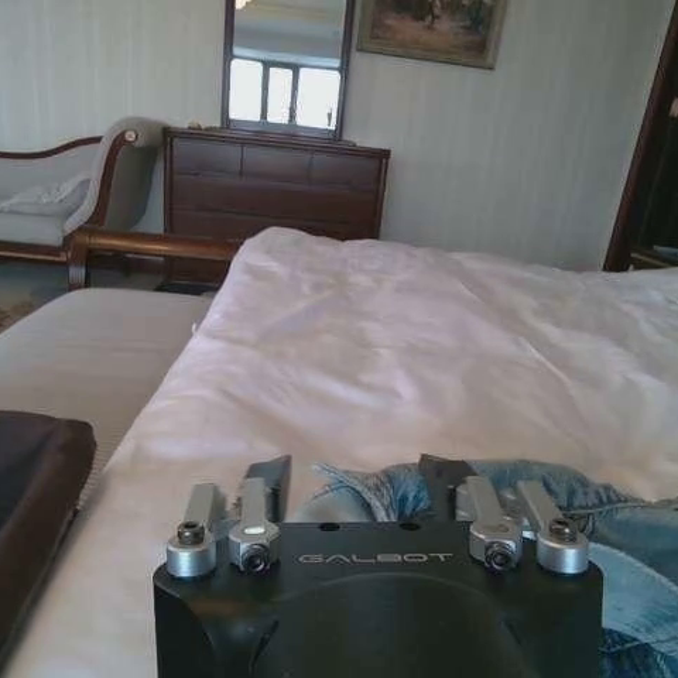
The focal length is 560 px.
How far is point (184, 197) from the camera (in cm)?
290.1
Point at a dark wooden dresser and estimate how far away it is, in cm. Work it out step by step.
Position in the image: (236, 184)
Opposite edges: (166, 182), (383, 194)
Size in pixels = √((383 - 166)² + (194 - 182)²) = 217 px
True size ≈ 113.5 cm
Distance from the camera = focal length · true size / size in pixels = 560 · 113.5 / 217 = 292.9 cm
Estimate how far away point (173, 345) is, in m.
1.159
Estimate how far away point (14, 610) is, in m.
0.268
